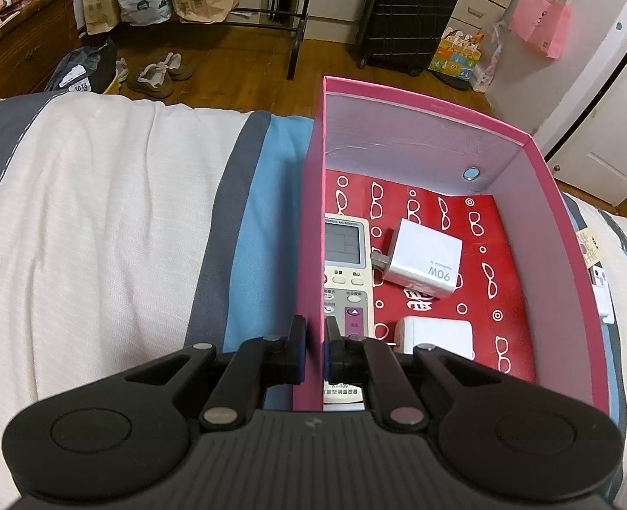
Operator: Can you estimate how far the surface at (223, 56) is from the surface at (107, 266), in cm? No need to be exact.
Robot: 122 centimetres.
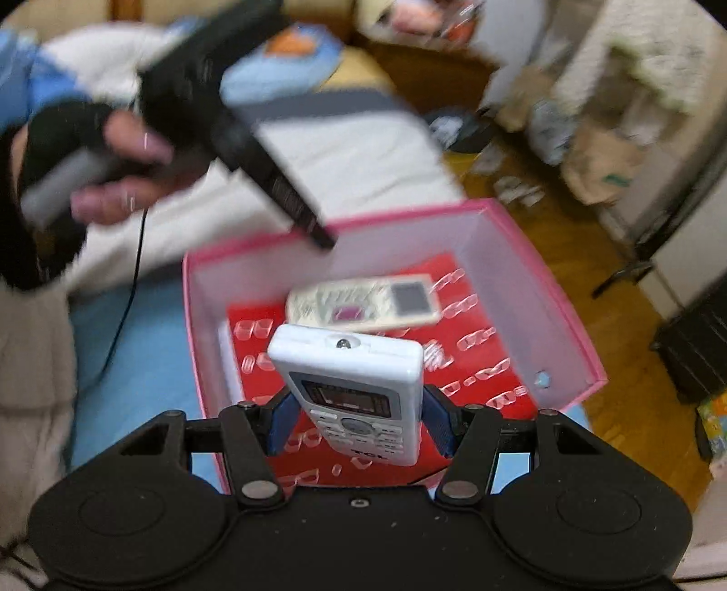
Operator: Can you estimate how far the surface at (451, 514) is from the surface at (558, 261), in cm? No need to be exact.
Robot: 128 centimetres.
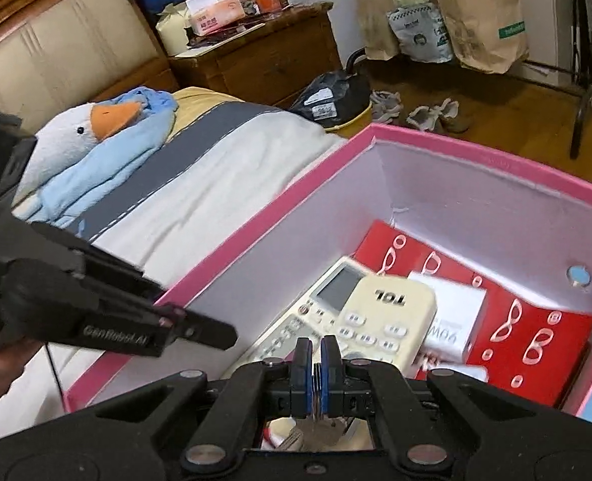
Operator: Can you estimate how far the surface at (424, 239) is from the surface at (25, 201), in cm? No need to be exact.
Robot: 78 centimetres.
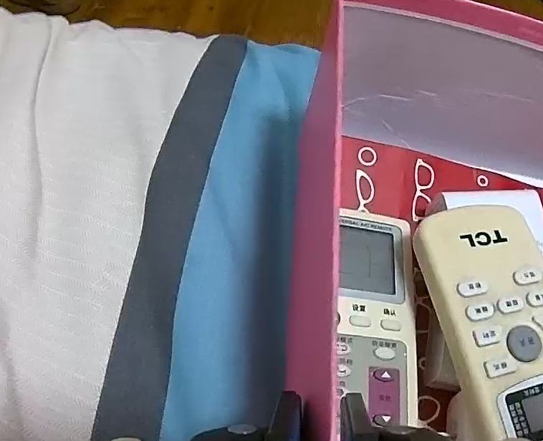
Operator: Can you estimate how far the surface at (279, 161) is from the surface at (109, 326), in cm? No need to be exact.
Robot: 13 centimetres.
